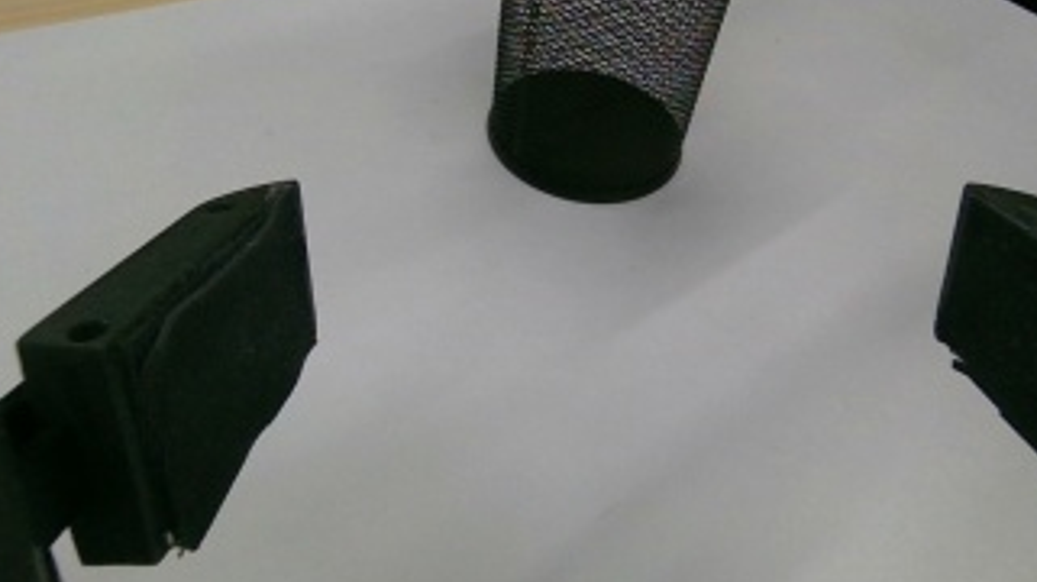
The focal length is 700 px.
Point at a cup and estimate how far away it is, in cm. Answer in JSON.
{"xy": [608, 33], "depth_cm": 22.4}
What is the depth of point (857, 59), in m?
0.391
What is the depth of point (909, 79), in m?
0.387
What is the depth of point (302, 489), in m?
0.181
